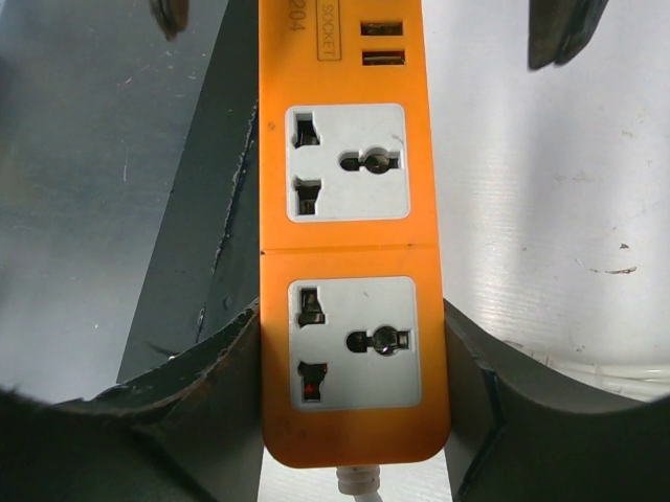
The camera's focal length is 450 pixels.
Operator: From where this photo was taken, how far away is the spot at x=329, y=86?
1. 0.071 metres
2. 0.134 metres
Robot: 2. 0.134 metres
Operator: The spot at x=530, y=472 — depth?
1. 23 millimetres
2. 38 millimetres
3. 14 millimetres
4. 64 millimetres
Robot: 4. 64 millimetres
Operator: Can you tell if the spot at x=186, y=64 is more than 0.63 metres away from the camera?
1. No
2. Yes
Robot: 1. No
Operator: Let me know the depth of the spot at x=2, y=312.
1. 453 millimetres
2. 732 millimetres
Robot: 1. 453 millimetres
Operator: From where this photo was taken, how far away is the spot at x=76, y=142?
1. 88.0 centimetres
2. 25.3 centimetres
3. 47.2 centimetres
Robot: 3. 47.2 centimetres
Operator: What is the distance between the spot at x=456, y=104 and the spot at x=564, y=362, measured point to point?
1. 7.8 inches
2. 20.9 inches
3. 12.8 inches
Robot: 1. 7.8 inches
